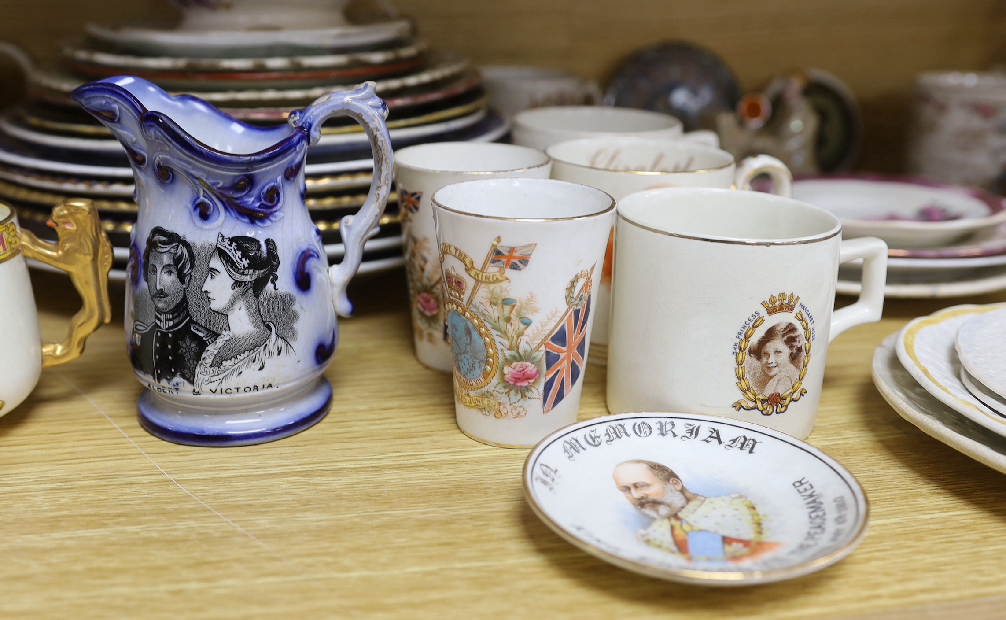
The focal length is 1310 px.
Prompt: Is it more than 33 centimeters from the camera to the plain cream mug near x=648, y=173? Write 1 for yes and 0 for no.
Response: 1

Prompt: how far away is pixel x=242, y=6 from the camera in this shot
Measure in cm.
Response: 60.4 centimeters

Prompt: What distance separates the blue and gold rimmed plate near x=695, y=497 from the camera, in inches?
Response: 18.2 inches

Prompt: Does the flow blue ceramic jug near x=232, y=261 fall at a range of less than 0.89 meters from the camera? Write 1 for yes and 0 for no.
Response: 1

